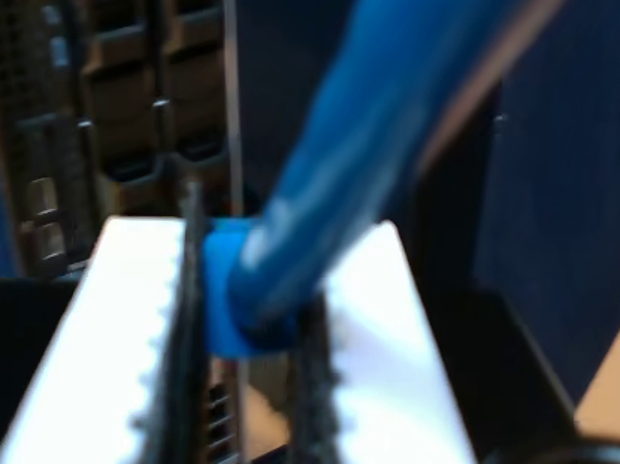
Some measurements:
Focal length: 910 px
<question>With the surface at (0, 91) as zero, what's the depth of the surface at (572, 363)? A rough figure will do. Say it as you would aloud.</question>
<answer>sixteen centimetres</answer>
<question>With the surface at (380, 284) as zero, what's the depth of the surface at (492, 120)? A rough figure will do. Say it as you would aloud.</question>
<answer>thirty-three centimetres</answer>
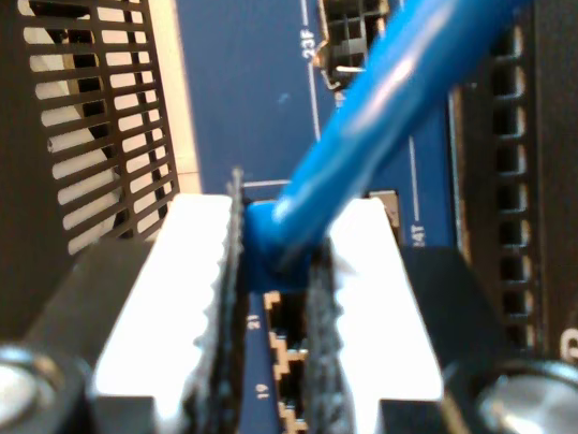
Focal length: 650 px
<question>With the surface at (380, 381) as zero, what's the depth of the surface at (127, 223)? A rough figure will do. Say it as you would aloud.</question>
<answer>forty-three centimetres</answer>
